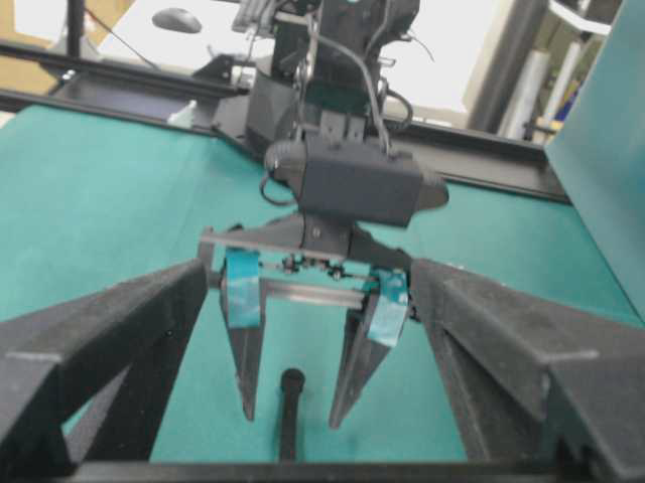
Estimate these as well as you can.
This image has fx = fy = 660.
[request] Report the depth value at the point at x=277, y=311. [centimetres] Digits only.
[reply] 54.0
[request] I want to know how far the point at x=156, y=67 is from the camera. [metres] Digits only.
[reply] 1.030
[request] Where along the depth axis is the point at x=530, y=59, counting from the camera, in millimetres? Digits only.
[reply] 2736
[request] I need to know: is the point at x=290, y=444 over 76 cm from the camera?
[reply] no
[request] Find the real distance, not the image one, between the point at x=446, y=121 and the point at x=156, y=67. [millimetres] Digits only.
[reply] 541
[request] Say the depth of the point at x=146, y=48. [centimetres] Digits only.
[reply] 118.7
